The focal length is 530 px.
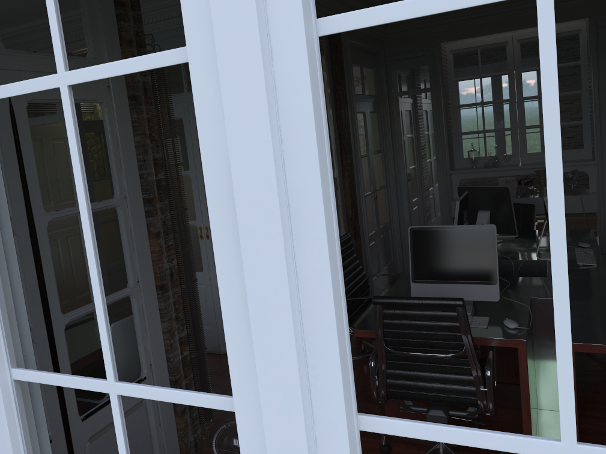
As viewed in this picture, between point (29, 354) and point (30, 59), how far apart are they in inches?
53.0

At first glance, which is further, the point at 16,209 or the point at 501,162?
the point at 501,162

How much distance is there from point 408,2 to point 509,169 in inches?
230

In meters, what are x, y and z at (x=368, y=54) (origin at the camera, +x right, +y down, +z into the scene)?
(0.72, -1.89, 5.74)

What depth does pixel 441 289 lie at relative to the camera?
3.03 meters

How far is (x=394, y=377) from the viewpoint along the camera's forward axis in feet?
8.87

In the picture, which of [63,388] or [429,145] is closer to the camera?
[63,388]

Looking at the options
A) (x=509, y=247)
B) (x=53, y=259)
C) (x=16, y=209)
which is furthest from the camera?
(x=509, y=247)

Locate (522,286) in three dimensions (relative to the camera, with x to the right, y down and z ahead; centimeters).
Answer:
(136, 37, 332)

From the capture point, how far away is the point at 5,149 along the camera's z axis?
198 centimetres

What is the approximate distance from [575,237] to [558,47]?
8.16ft

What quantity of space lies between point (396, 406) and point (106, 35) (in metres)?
2.65

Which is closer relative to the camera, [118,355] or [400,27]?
[118,355]

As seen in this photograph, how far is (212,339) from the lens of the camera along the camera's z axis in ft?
15.4

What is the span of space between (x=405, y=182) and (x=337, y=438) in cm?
577

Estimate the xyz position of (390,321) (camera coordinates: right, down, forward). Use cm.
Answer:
(42, 45, 256)

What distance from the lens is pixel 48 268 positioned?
2149 millimetres

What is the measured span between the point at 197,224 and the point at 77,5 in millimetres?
1969

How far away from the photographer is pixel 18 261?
2.04 meters

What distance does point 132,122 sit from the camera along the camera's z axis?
2.58m

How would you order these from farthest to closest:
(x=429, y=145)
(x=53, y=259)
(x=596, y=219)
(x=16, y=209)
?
1. (x=429, y=145)
2. (x=596, y=219)
3. (x=53, y=259)
4. (x=16, y=209)

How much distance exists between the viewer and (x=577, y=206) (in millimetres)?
5636

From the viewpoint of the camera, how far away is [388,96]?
20.4 ft
